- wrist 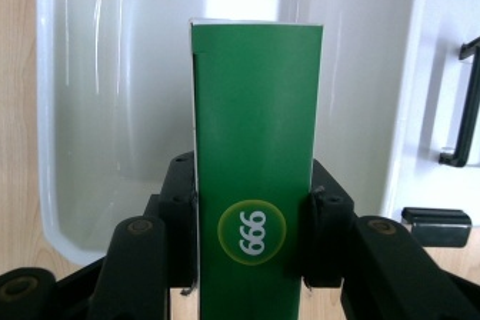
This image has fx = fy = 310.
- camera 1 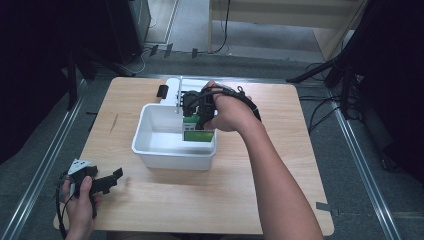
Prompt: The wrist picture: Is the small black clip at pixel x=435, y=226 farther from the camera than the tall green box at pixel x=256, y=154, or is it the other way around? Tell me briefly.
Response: The more distant is the small black clip.

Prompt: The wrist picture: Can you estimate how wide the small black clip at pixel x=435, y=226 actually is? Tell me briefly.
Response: It measures about 34 mm.

